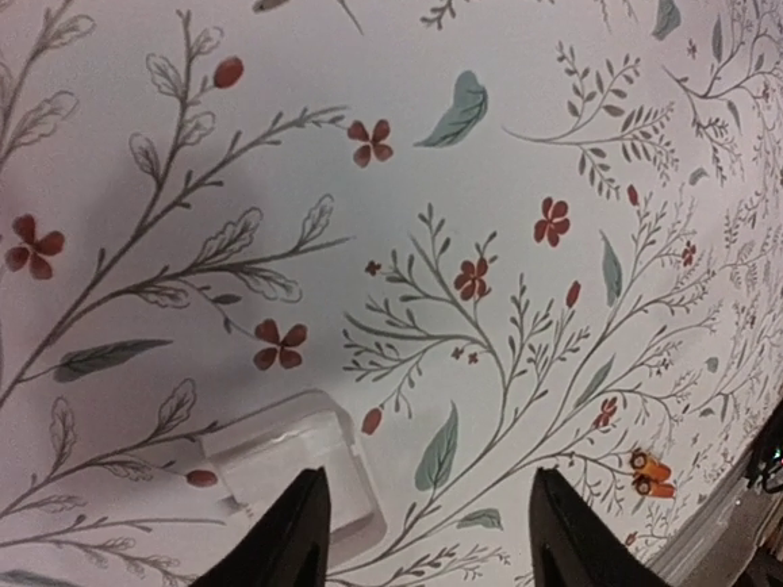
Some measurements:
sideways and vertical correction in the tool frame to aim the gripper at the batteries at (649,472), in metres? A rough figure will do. Right by 0.12 metres; down by 0.11 metres
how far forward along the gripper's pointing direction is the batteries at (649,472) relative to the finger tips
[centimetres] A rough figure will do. 8 centimetres
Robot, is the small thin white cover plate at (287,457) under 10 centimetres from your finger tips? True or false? True
